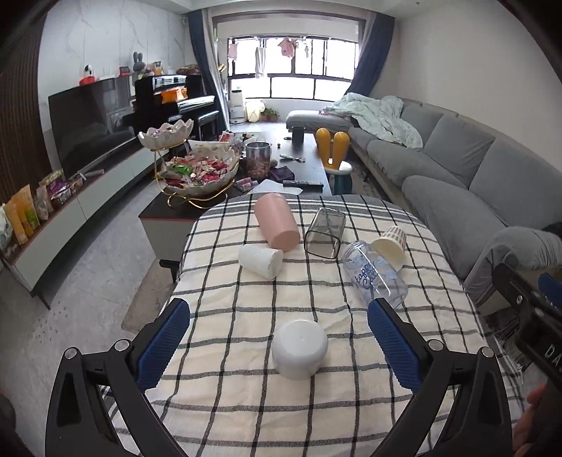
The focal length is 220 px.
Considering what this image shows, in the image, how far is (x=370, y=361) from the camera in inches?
9.70

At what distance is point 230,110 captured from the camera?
13.374 feet

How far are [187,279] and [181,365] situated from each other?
158mm

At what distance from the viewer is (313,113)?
2.443 m

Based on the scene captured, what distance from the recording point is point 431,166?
1.192 meters

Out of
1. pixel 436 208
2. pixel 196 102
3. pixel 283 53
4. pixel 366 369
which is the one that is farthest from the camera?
pixel 283 53

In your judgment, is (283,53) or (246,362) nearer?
(246,362)

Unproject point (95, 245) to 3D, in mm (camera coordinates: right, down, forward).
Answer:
(-1290, 50, 1115)

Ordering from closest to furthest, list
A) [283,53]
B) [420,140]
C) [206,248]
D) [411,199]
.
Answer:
1. [206,248]
2. [411,199]
3. [420,140]
4. [283,53]

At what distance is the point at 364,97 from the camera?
7.227 ft

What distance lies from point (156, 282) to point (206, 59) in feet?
10.785

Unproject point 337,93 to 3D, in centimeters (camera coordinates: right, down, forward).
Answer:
(128.9, -318.1, 383.9)

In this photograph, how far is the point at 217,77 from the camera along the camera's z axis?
2.598 m

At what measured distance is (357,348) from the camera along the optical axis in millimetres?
264

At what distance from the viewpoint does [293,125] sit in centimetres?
231.8

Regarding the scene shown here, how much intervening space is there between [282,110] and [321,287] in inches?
187.47

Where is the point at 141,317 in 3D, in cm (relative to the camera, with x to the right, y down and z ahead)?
(-61.2, 34.9, 77.7)

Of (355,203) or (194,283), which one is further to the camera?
(355,203)

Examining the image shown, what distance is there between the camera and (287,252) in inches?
16.33

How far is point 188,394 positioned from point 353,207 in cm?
53.9

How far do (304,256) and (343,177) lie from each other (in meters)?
1.239

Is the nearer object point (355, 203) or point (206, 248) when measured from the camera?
point (206, 248)

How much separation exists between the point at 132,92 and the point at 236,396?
2.656 m
